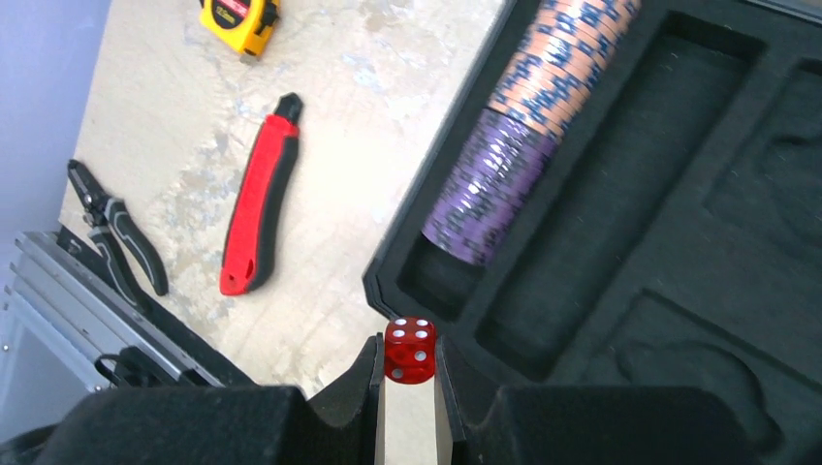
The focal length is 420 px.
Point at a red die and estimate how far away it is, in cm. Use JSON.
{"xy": [410, 350], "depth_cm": 13.3}
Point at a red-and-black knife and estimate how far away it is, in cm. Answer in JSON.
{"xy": [257, 208], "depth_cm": 31.0}
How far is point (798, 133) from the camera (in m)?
0.172
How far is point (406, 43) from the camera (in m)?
0.278
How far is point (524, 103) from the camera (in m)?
0.185
